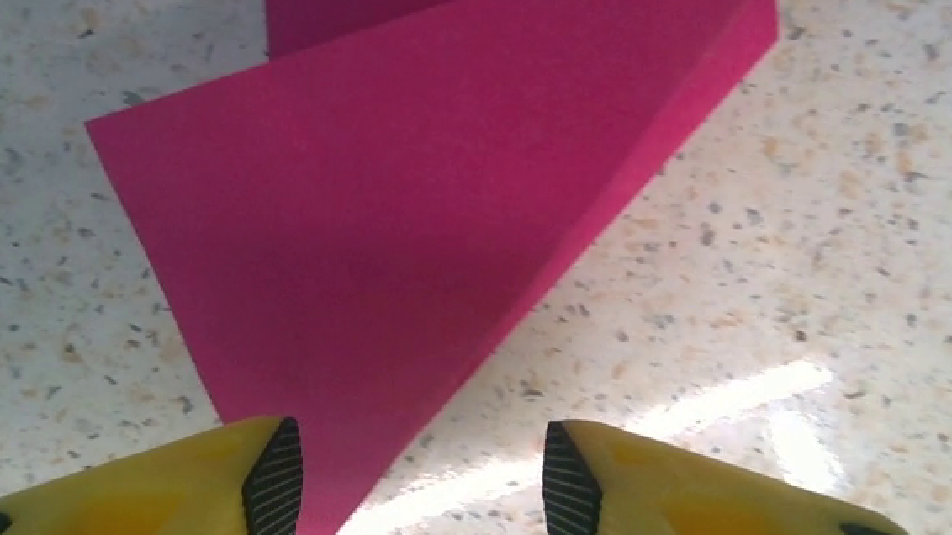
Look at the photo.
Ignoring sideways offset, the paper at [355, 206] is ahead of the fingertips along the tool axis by 4.4 cm.
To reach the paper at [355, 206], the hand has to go left.
